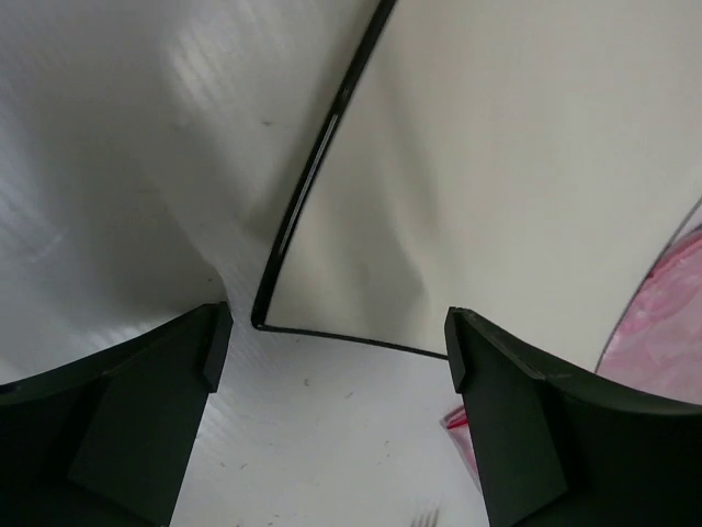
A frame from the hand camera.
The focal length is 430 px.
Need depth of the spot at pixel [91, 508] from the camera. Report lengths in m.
0.081 m
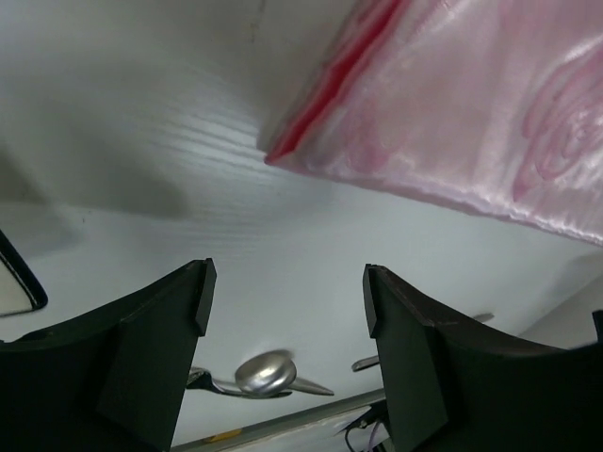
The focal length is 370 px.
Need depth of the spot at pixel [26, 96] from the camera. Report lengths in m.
0.095 m
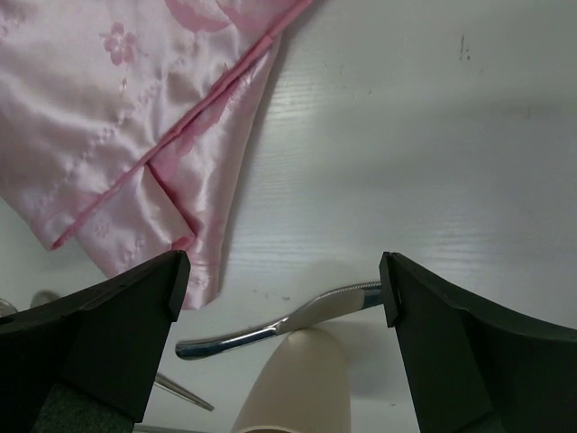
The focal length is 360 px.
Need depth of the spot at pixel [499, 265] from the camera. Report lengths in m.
0.241 m
